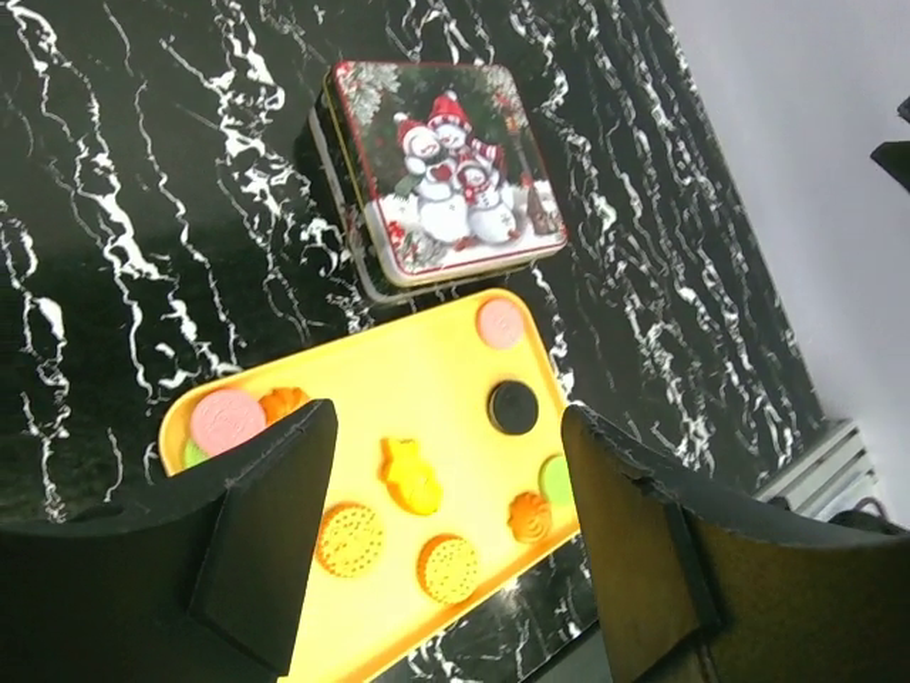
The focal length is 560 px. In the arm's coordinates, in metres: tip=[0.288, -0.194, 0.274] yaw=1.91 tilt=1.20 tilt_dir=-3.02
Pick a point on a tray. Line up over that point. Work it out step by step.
Tray: at (418, 376)
Going straight down, the gripper lands at: (261, 468)
Offset right in the image ≈ 0.111 m
Offset up in the image ≈ 0.077 m
Image right, in the arm's axes = (cos(yaw), sin(yaw)) = (cos(1.91), sin(1.91)) = (-0.333, 0.943)
Image up, in the arm's axes = (-sin(yaw), cos(yaw)) = (-0.943, -0.333)
Move = offset right · image right + offset up · image up = 0.111 · (-0.333, 0.943) + 0.077 · (-0.943, -0.333) = (-0.110, 0.079) m
Target = tip + move = (0.288, -0.194) + (-0.110, 0.079) = (0.178, -0.115) m
Length of the move = √((-0.110)² + 0.079²) = 0.135 m
Lined up before the move (within 0.02 m)? 0.135 ≥ 0.02, so no
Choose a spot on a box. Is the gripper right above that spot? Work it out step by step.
Box: at (437, 178)
Going straight down, the gripper lands at: (261, 468)
Offset right in the image ≈ 0.091 m
Offset up in the image ≈ 0.212 m
Image right, in the arm's axes = (cos(yaw), sin(yaw)) = (cos(1.91), sin(1.91)) = (-0.333, 0.943)
Image up, in the arm's axes = (-sin(yaw), cos(yaw)) = (-0.943, -0.333)
Move = offset right · image right + offset up · image up = 0.091 · (-0.333, 0.943) + 0.212 · (-0.943, -0.333) = (-0.230, 0.015) m
Target = tip + move = (0.288, -0.194) + (-0.230, 0.015) = (0.058, -0.179) m
Length of the move = √((-0.230)² + 0.015²) = 0.230 m
Lined up (within 0.02 m)? 0.230 ≥ 0.02, so no
